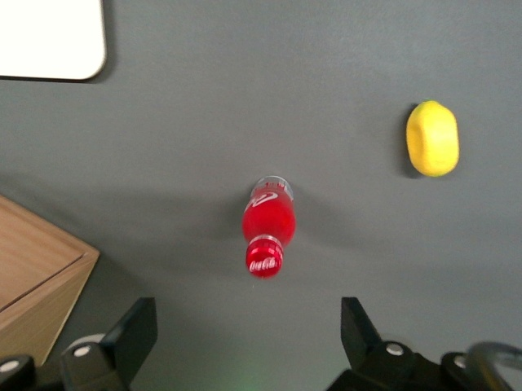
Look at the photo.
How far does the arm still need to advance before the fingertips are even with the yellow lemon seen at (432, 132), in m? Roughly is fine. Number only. 0.19
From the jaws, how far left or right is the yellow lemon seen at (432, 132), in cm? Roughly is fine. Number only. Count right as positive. 19
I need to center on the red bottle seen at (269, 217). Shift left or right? right
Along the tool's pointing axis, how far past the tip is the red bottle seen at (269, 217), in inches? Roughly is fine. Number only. 5
